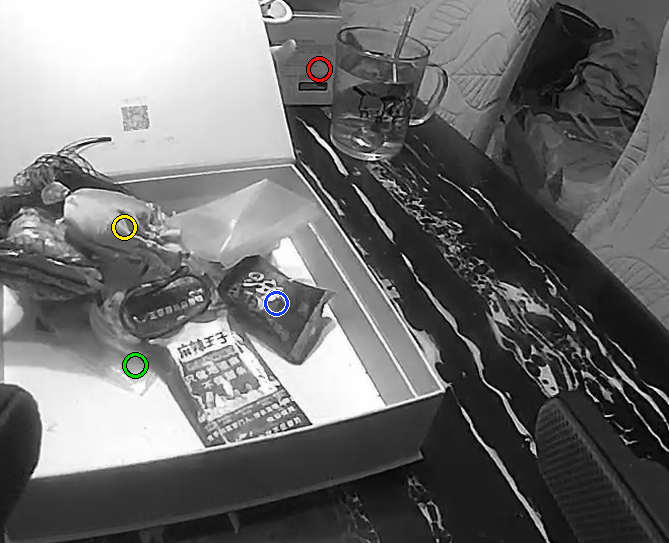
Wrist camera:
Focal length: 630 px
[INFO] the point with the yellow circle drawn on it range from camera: 333 millimetres
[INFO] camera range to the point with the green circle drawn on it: 348 millimetres
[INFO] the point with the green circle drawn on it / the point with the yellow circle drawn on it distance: 81 millimetres
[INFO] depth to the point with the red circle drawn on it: 634 millimetres
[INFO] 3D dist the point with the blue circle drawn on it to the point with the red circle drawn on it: 349 millimetres
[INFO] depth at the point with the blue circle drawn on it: 375 millimetres
